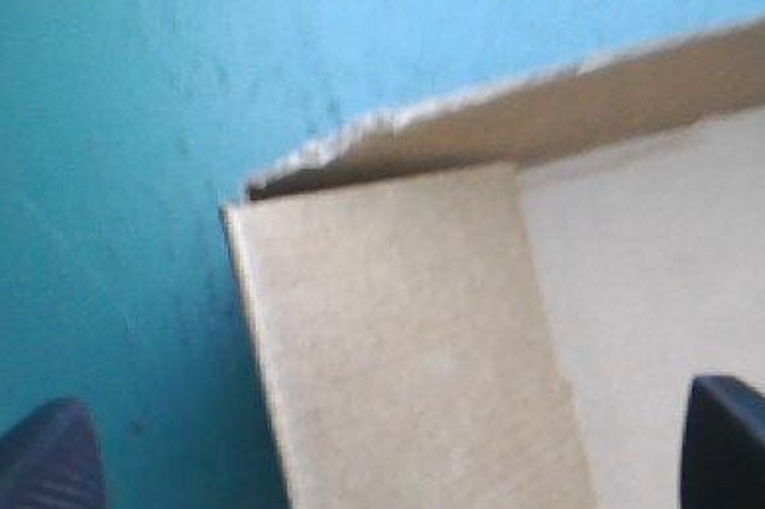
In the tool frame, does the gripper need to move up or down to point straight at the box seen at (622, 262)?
down
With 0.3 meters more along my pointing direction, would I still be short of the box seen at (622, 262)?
no
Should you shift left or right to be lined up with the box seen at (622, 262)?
right
